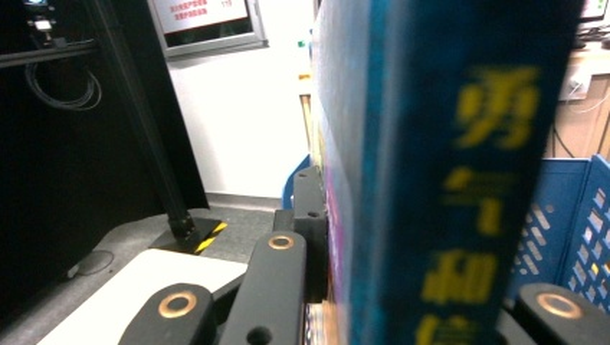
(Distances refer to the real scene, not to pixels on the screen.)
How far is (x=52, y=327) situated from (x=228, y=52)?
1.462m

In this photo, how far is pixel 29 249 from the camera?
1.319m

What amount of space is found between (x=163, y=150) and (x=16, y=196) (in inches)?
23.26

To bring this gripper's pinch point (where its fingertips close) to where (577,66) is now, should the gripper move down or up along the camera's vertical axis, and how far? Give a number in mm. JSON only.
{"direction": "up", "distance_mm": 377}

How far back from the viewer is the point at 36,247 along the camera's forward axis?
1342 millimetres

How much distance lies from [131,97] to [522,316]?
1621 millimetres

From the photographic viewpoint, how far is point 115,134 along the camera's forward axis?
1.555m

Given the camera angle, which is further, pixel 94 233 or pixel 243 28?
pixel 94 233

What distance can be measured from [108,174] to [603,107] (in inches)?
84.61

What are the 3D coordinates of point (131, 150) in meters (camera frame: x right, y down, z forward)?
(-0.888, -0.114, 1.602)

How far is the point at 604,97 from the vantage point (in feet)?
3.644

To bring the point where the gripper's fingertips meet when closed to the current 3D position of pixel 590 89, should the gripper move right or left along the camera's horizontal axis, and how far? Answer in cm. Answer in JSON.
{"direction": "right", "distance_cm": 101.9}

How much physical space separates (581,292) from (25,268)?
179.0 centimetres

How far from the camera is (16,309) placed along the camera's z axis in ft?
4.673

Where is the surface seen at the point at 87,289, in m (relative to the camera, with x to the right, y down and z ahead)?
(-1.069, 0.579, 1.526)

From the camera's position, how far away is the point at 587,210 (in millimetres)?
256

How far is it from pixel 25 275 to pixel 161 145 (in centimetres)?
77.9

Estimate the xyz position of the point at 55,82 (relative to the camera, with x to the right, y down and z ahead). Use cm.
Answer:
(-104.5, -37.8, 130.2)

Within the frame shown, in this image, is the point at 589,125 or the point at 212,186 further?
the point at 212,186

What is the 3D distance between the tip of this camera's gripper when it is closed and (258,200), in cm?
181.5

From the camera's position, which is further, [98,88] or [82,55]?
[98,88]

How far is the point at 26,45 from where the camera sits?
118.2 cm

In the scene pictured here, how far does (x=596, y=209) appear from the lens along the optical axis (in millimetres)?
244

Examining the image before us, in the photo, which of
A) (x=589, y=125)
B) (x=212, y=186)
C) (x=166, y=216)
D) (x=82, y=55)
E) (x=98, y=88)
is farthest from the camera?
(x=212, y=186)

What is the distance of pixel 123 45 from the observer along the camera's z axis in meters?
1.345

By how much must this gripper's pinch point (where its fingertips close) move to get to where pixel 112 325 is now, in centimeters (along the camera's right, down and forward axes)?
(-32.9, 25.0, 40.6)

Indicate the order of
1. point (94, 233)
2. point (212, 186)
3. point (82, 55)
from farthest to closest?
1. point (212, 186)
2. point (94, 233)
3. point (82, 55)
